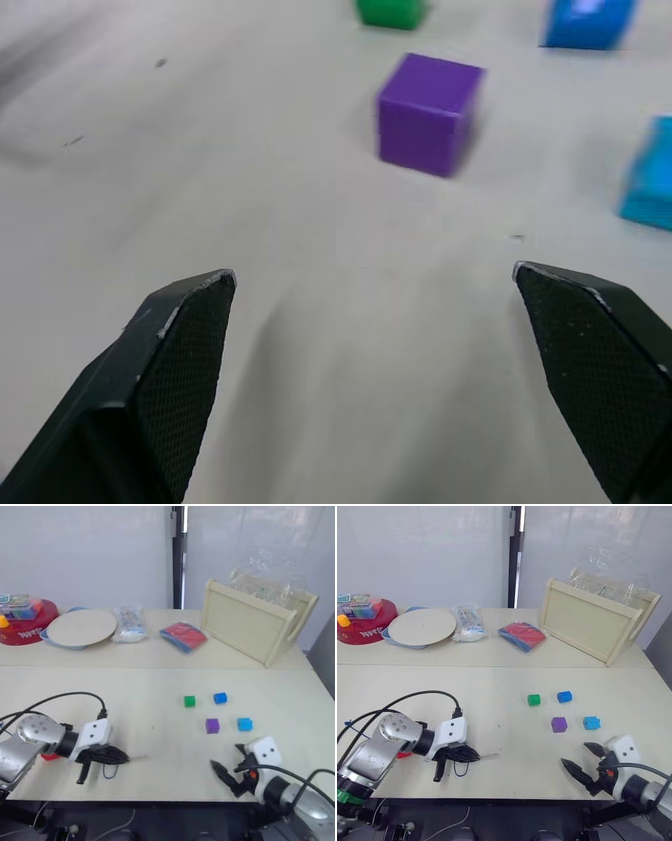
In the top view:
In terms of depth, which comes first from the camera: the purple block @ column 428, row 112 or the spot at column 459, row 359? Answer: spot at column 459, row 359
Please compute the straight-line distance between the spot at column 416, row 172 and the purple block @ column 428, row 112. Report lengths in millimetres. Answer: 26
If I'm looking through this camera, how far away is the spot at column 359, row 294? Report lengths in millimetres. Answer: 128
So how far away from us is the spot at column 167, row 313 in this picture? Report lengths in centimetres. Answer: 7.0
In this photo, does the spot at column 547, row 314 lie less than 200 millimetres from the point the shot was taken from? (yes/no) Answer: Yes.
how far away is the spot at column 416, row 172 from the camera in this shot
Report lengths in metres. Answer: 0.157
